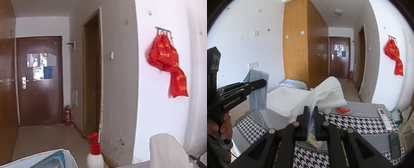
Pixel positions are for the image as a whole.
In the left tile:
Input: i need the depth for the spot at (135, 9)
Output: Depth: 59.1 in.
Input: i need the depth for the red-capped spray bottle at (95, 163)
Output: Depth: 15.1 in.
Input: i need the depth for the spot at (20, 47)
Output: Depth: 137.3 in.
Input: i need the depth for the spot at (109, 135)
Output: Depth: 80.6 in.
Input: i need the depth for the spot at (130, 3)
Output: Depth: 61.3 in.
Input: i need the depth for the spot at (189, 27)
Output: Depth: 69.7 in.
